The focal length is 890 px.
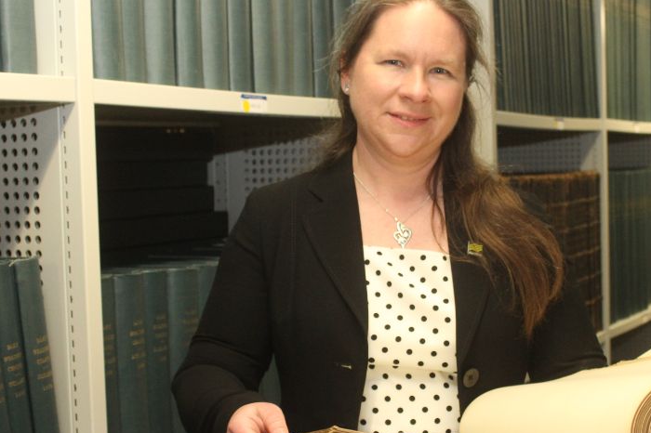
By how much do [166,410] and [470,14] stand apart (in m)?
0.74

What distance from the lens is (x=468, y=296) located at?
125cm

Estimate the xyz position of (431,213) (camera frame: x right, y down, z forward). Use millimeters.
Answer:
(160, -5, 1344)

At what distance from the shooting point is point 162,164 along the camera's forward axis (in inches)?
66.3

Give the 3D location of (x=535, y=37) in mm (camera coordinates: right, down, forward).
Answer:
(509, -435, 2152)

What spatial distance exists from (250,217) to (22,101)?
0.36 m

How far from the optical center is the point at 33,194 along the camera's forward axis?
1.16m

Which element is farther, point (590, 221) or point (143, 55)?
point (590, 221)

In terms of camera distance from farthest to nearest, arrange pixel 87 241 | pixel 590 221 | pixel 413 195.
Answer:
pixel 590 221
pixel 413 195
pixel 87 241

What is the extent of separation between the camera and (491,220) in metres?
1.32

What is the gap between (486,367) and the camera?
4.05 ft

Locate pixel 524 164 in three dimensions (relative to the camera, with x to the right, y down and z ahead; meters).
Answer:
(0.61, -0.16, 2.70)

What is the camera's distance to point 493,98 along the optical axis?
1892 mm

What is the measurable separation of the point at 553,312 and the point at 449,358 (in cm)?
19

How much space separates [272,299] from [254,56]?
415 mm

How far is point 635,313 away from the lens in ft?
9.03

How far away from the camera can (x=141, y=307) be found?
1296 millimetres

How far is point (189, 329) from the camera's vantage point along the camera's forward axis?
4.50 feet

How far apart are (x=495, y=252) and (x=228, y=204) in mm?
747

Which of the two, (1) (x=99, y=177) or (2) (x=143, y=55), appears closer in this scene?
(2) (x=143, y=55)

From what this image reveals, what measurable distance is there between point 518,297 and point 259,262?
376mm

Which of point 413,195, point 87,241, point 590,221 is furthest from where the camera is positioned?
point 590,221

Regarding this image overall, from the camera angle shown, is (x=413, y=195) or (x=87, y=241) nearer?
(x=87, y=241)
